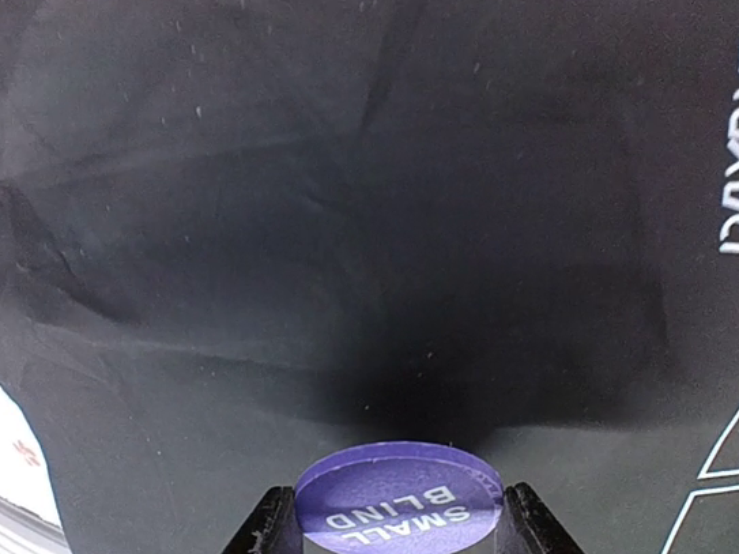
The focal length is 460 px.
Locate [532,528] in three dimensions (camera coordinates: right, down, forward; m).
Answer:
(0.028, 0.044, 0.070)

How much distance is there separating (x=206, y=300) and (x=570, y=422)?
97 mm

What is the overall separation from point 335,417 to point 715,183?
0.354 ft

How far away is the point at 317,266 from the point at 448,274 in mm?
28

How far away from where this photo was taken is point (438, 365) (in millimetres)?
107

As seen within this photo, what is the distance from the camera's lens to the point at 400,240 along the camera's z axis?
97 mm

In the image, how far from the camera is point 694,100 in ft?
0.244

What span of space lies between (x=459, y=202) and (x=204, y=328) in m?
0.070

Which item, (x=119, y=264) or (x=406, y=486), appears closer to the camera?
(x=406, y=486)

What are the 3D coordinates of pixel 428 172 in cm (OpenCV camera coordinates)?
(1.2, -2.1, 9.1)

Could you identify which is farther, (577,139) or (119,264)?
(119,264)

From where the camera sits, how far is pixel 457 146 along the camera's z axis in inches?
3.46

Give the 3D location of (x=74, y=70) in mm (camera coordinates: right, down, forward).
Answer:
(-75, -51, 93)

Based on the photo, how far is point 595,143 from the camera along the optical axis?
8.3 cm

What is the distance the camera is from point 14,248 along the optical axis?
0.115 metres

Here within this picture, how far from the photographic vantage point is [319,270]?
10.2 centimetres

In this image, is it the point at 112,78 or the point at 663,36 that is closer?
the point at 663,36

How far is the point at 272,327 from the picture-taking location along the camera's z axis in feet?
0.360

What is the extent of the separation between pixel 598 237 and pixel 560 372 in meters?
0.034

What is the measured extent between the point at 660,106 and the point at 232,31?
0.090 m

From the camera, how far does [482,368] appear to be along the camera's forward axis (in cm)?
10.5
